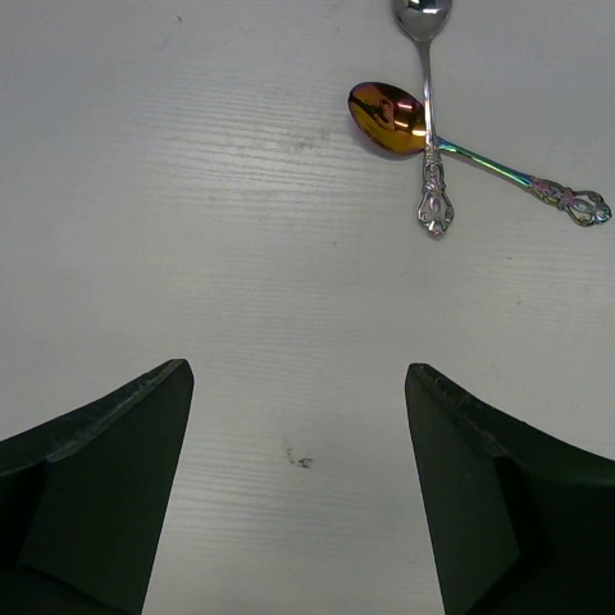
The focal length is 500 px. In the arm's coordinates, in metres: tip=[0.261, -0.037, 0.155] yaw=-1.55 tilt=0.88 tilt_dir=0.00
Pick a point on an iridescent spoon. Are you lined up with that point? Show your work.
Iridescent spoon: at (386, 112)
Where the gripper would land if lowered straight down: (304, 344)
Gap right in the picture ≈ 0.045 m
Gap up in the picture ≈ 0.126 m
Picture right, in the arm's axes = (cos(yaw), sin(yaw)) = (cos(-1.55), sin(-1.55)) = (0.021, -1.000)
Picture up, in the arm's axes = (-sin(yaw), cos(yaw)) = (1.000, 0.021)
Move = gap right × picture right + gap up × picture up = 0.045 × (0.021, -1.000) + 0.126 × (1.000, 0.021) = (0.127, -0.042) m
New position = tip + move = (0.261, -0.037) + (0.127, -0.042) = (0.388, -0.079) m
Distance to move = √(0.127² + (-0.042)²) = 0.134 m
Lined up (within 0.02 m)? 0.134 ≥ 0.02, so no
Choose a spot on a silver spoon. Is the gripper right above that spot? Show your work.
Silver spoon: at (437, 212)
Where the gripper would land if lowered straight down: (304, 344)
Gap right in the picture ≈ 0.076 m
Gap up in the picture ≈ 0.076 m
Picture right, in the arm's axes = (cos(yaw), sin(yaw)) = (cos(-1.55), sin(-1.55)) = (0.021, -1.000)
Picture up, in the arm's axes = (-sin(yaw), cos(yaw)) = (1.000, 0.021)
Move = gap right × picture right + gap up × picture up = 0.076 × (0.021, -1.000) + 0.076 × (1.000, 0.021) = (0.078, -0.074) m
New position = tip + move = (0.261, -0.037) + (0.078, -0.074) = (0.339, -0.111) m
Distance to move = √(0.078² + (-0.074)²) = 0.108 m
Lined up (within 0.02 m)? 0.108 ≥ 0.02, so no
